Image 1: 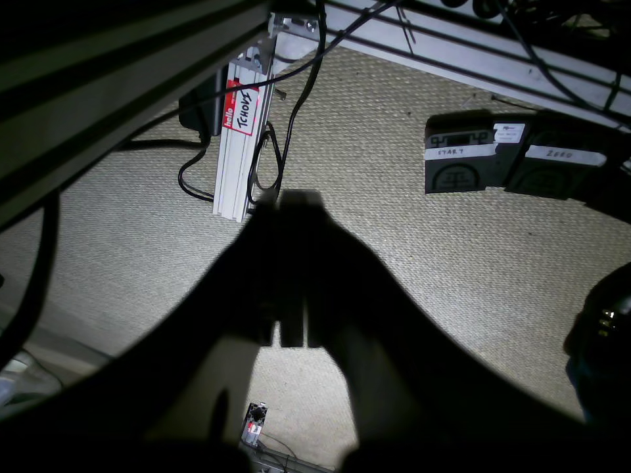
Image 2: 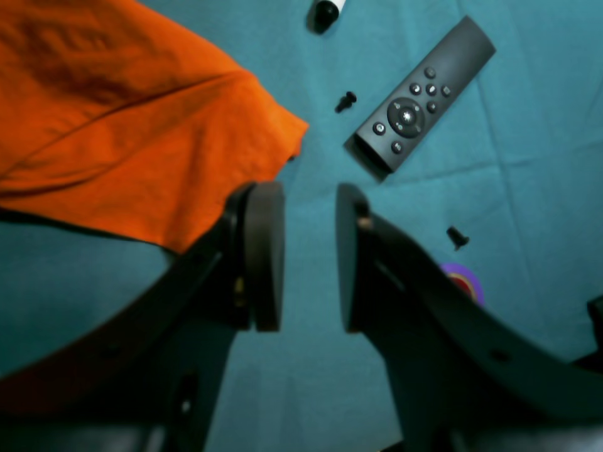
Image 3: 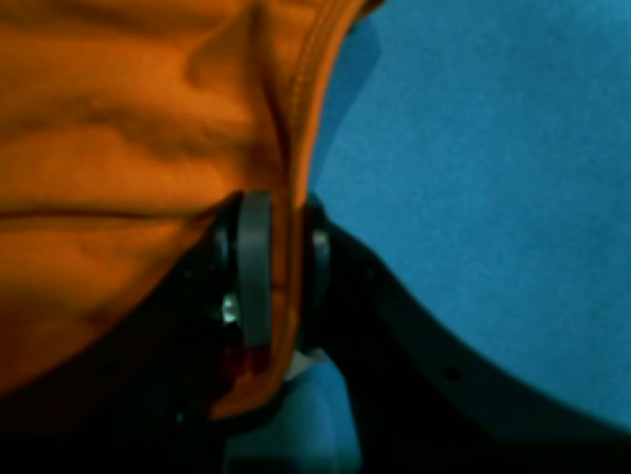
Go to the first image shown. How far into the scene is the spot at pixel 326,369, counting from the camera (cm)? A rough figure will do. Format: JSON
{"estimate_cm": 108}

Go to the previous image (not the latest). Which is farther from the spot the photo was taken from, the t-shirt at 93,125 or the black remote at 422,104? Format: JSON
{"estimate": "black remote"}

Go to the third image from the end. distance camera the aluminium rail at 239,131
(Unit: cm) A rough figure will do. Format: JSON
{"estimate_cm": 57}

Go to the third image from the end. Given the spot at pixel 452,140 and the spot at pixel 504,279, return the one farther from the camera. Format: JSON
{"estimate": "spot at pixel 504,279"}

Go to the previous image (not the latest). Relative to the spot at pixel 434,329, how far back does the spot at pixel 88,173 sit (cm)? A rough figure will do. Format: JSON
{"estimate_cm": 13}

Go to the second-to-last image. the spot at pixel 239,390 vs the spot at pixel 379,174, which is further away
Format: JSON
{"estimate": "spot at pixel 379,174"}

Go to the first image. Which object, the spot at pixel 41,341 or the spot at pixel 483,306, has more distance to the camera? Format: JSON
{"estimate": "spot at pixel 41,341"}

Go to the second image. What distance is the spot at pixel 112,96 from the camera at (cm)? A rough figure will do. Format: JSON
{"estimate_cm": 20}

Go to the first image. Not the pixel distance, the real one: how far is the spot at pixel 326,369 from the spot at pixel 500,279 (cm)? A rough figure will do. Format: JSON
{"estimate_cm": 57}

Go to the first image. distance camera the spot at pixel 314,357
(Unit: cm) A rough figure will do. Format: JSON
{"estimate_cm": 105}

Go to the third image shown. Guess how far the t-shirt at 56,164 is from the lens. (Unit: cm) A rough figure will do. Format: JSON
{"estimate_cm": 10}

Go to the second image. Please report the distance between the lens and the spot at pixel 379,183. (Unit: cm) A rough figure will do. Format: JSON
{"estimate_cm": 24}

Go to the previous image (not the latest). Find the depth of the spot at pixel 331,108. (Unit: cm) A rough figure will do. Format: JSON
{"estimate_cm": 24}

